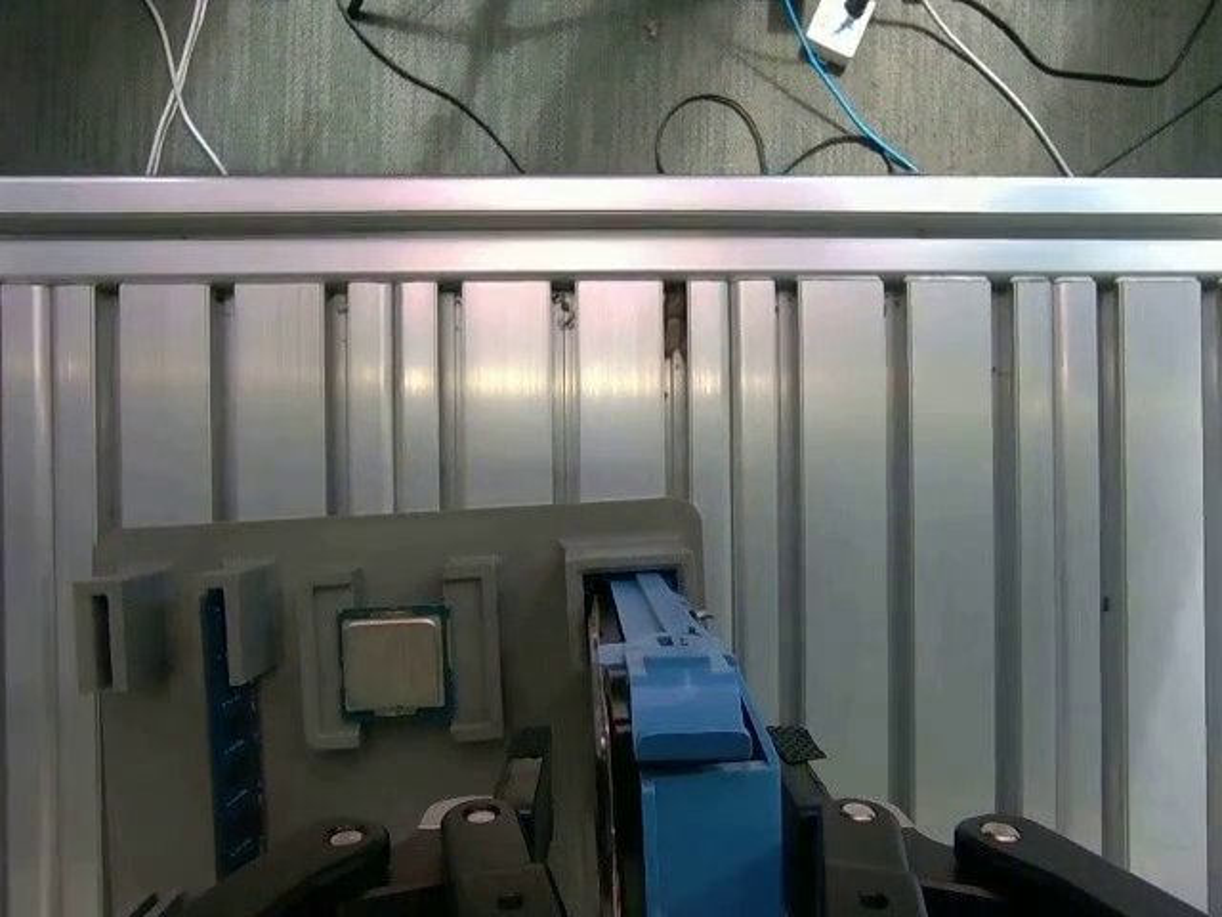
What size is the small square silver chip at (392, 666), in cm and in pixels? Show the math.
Physical size ≈ 3.4 cm
Opposite edges: (391, 612), (394, 715)
Size in pixels = sqrt((394 - 391)^2 + (715 - 612)^2) = 103 px
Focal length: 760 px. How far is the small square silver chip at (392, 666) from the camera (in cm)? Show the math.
Depth = focal length * physical size / size in pixels = 760 * 3.4 / 103 = 25.1 cm
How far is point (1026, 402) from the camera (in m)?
0.276
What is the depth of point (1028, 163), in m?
1.143
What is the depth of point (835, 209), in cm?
27.0
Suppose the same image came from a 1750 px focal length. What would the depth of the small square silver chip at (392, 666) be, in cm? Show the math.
Depth = focal length * physical size / size in pixels = 1750 * 3.4 / 103 = 57.8 cm
